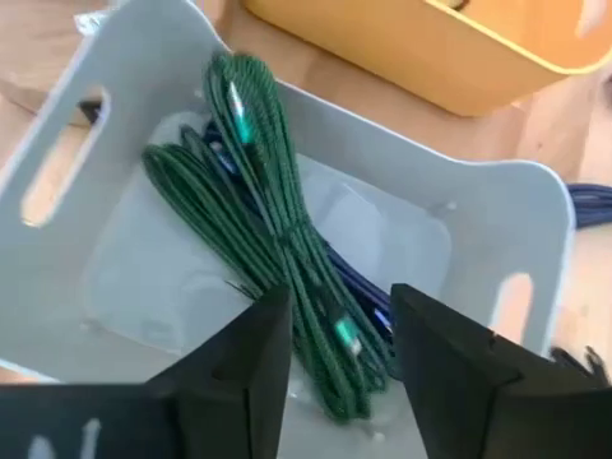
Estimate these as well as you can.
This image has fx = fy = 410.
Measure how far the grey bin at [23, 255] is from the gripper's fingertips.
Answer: 12.5 centimeters.
